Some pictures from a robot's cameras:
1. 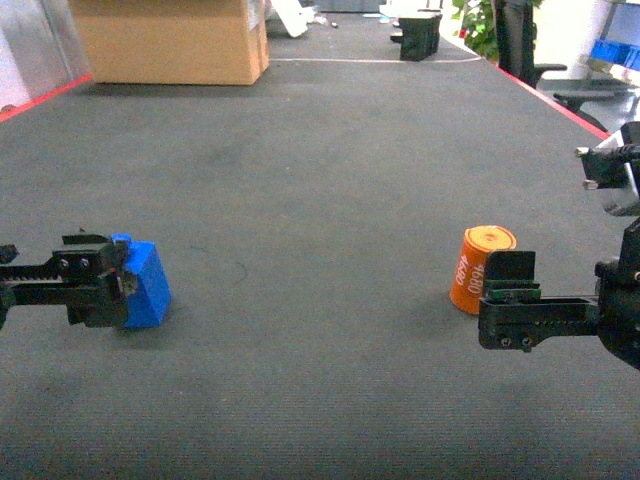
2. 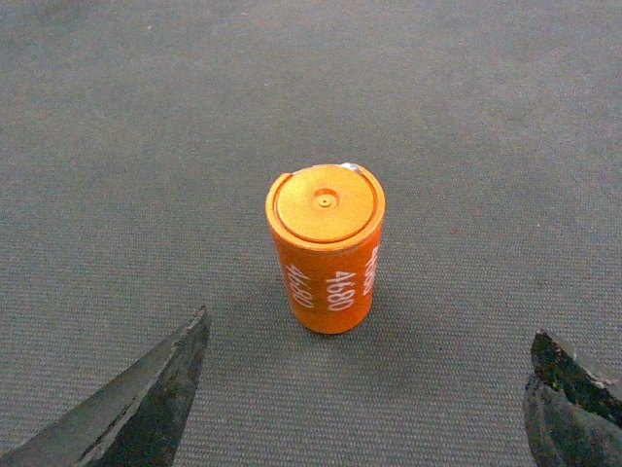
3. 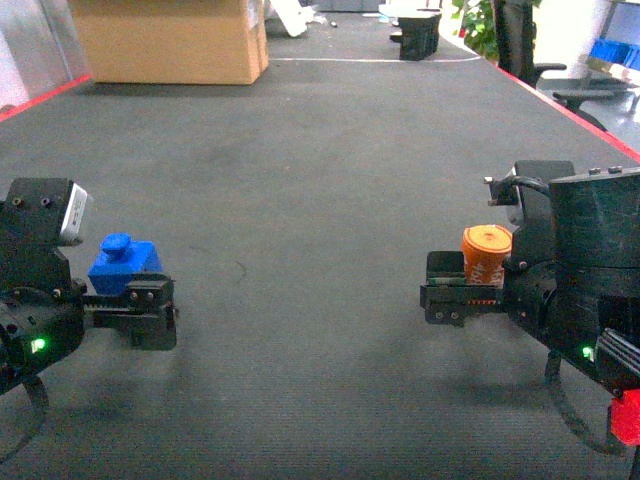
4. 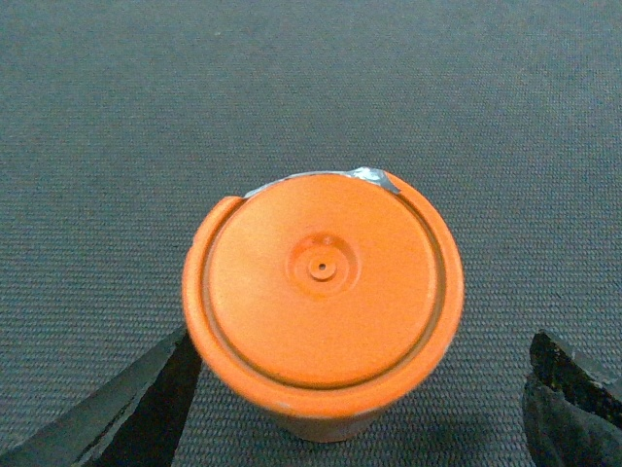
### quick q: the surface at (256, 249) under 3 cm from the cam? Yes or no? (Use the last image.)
No.

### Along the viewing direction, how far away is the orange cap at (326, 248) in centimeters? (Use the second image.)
Roughly 14.1 cm.

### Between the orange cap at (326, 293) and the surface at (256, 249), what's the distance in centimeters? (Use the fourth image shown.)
Roughly 1.5 cm.

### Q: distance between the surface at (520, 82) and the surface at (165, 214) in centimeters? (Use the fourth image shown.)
Roughly 20.1 cm.

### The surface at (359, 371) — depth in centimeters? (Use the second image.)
Roughly 19.2 cm.

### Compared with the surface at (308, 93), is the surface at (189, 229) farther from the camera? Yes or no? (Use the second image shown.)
No.

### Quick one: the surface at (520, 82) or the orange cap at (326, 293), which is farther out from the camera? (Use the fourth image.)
The surface at (520, 82).

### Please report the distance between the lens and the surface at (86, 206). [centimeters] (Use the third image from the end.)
Roughly 26.6 cm.

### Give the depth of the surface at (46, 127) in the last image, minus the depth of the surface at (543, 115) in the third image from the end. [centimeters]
-11.5 cm.

